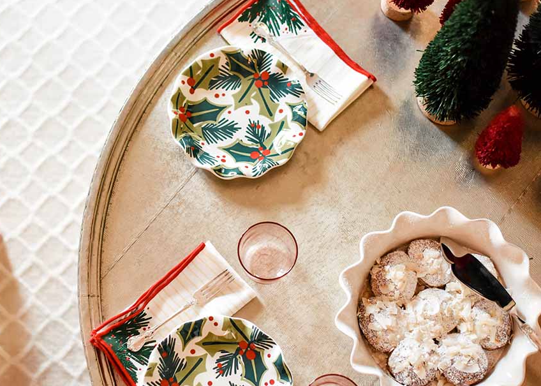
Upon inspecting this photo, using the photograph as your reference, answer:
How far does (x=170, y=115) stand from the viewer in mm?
1089

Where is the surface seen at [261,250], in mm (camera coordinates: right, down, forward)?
(-17, 103, 1066)

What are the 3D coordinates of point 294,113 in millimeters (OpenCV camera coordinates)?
(44, -148, 1112)

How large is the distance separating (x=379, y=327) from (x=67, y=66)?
4.42 ft

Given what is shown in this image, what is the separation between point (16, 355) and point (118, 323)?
819mm

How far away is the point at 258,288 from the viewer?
105 cm

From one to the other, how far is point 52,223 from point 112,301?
81 centimetres

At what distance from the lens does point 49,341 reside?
1.66 metres

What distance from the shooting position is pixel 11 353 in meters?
1.65

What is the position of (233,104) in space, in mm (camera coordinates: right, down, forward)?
(-70, -169, 1138)

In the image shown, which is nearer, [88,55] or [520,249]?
[520,249]

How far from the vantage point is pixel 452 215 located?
994 mm

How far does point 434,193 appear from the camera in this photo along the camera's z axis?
3.63 feet

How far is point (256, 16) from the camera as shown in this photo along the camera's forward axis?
1.16 metres

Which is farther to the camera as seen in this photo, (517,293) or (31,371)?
(31,371)

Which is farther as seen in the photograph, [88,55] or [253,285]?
[88,55]

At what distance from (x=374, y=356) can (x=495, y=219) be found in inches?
13.6

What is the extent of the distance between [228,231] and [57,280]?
0.86 m

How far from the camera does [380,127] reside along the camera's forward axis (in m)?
1.13

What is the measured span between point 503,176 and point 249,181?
47 cm

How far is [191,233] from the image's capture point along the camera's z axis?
1064 mm
